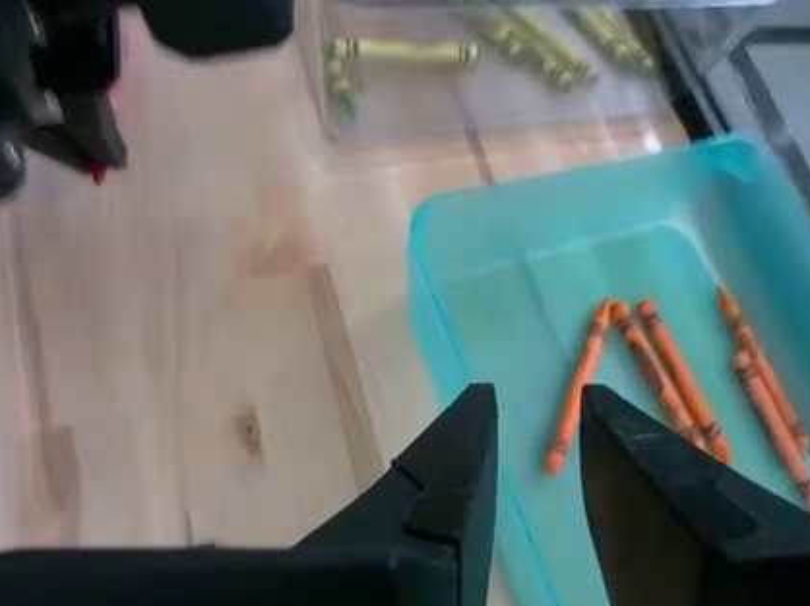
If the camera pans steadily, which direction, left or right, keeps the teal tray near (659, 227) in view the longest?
right
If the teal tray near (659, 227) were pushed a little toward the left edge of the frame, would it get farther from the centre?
no
